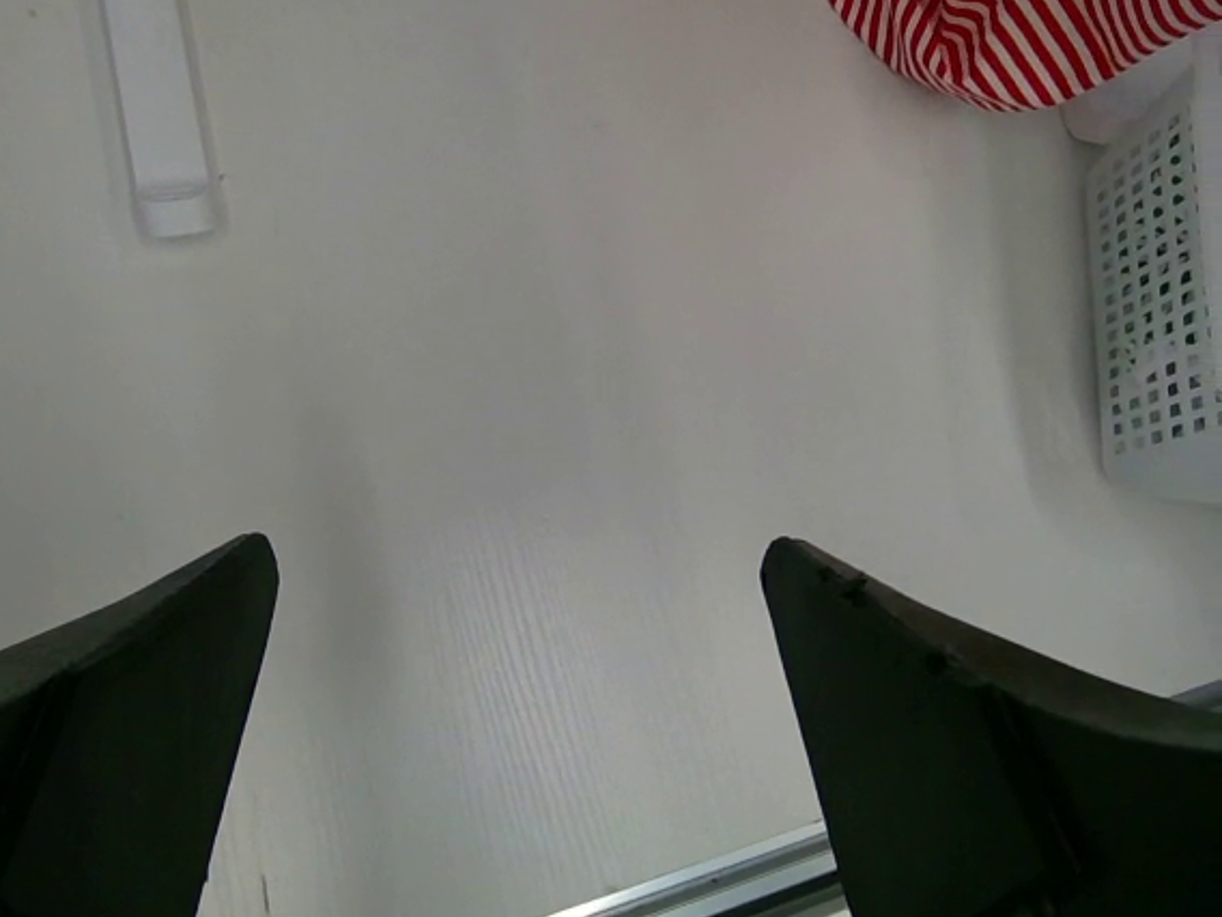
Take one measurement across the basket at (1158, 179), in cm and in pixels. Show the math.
True size ≈ 19.9 cm
Opposite edges: (1154, 106), (1154, 494)
Apparent size = 494 - 106 = 388 px
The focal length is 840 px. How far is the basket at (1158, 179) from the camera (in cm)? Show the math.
Distance = focal length * true size / apparent size = 840 * 19.9 / 388 = 43.1 cm
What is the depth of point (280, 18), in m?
0.39
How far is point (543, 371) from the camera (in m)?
0.39
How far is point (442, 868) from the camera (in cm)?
34.1
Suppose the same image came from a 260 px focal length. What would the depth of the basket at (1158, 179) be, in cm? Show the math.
Distance = focal length * true size / apparent size = 260 * 19.9 / 388 = 13.3 cm
